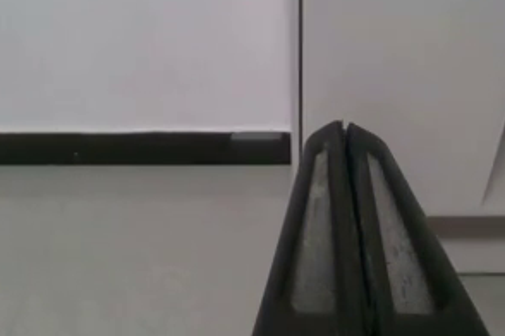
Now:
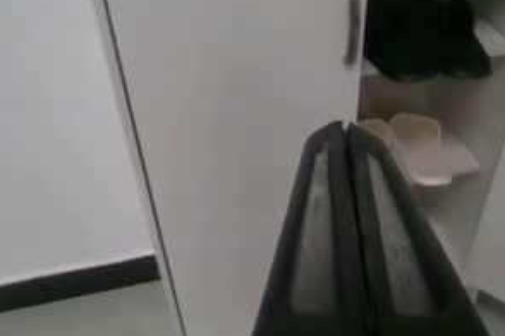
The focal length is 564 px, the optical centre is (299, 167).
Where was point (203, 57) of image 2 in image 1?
out of view
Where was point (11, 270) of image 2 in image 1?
[134, 118]
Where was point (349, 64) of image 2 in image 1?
out of view
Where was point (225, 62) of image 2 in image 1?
out of view
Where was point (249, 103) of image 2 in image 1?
out of view
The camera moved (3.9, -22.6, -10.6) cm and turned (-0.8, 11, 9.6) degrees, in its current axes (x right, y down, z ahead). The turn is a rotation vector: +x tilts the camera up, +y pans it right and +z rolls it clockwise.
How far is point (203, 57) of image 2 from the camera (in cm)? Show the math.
Match in image 1: out of view, so can't triangulate
Depth ≈ 54.3 cm
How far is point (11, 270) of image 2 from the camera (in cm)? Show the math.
Match in image 1: (134, 118)
Lens distortion: small
Corrected for the turn = (134, 118) rotated by (0.8, -11, -9.6) degrees = (1, 146)
Parallax in y = 146 - 270 = -124 px
Pixels from centre = 146 - 167 = -21 px
Depth = (focal length · move down - pixels from centre · move ahead) / parallax = (564 · (-22.6) - (-21) · (-10.6)) / (-124) = (-12746.4 - 222.6) / (-124) = -12969 / (-124) = 104.6 cm
